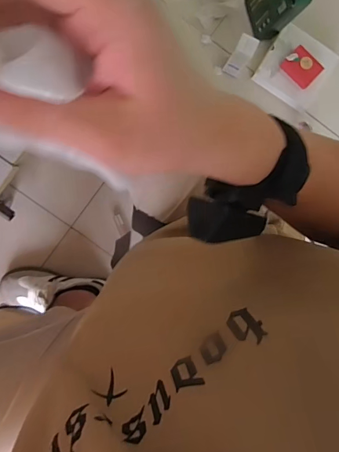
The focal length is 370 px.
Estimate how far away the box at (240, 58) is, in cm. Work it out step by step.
Opposite edges: (253, 36), (230, 76)
Physical span: about 11.1 cm
Span in the image = sqrt((253 - 230)^2 + (76 - 36)^2) = 46 px
Depth = focal length * physical span / span in the image = 370 * 11.1 / 46 = 89.3 cm
